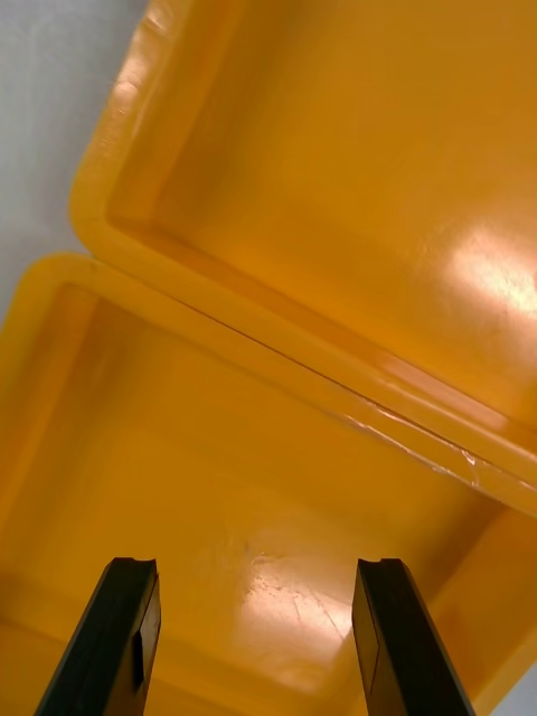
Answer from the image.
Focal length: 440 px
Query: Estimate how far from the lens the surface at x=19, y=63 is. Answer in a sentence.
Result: The camera sees the surface at x=19, y=63 at a depth of 23.2 cm.
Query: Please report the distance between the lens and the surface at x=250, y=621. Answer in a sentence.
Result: As far as I can tell, the surface at x=250, y=621 is 32.3 cm from the camera.
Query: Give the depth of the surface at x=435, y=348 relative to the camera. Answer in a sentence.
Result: The surface at x=435, y=348 has a depth from the camera of 27.2 cm.
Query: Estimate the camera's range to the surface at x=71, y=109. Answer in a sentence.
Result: Measured from the camera, the surface at x=71, y=109 is 23.8 cm away.
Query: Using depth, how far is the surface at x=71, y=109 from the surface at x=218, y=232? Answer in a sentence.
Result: The distance of the surface at x=71, y=109 from the surface at x=218, y=232 is about 10.3 cm.
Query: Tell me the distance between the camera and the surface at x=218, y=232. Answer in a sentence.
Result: The picture puts the surface at x=218, y=232 at a depth of 25.4 cm.
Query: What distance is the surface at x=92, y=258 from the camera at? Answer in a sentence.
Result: In camera coordinates, the surface at x=92, y=258 has a depth of 19.3 cm.
